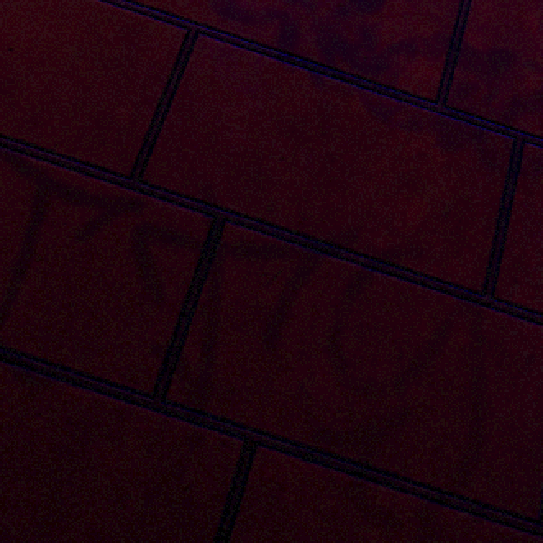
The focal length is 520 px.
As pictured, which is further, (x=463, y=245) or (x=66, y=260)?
(x=463, y=245)

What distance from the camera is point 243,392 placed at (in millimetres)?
1361

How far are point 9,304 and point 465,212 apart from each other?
123 centimetres

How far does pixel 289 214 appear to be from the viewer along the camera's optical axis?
1.41 m

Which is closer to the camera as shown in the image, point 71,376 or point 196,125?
point 71,376

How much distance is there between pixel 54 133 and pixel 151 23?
0.42 metres

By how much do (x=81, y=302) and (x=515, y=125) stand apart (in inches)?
51.6

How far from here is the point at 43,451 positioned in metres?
1.30

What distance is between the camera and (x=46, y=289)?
4.38 ft

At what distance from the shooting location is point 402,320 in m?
1.42

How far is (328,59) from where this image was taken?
57.8 inches

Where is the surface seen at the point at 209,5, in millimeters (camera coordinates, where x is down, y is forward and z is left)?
(-786, 1449, 184)

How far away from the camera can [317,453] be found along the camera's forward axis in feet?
4.48

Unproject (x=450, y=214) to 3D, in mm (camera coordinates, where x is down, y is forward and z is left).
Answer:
(-168, 1459, -498)

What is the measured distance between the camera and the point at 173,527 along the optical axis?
132 cm

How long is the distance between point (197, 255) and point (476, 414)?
32.4 inches

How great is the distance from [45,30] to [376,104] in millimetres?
967

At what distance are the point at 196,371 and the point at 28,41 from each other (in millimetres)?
1014

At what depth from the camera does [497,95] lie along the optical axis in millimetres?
1509

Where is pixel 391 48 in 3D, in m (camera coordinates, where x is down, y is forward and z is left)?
(-0.67, 1.49, -0.36)
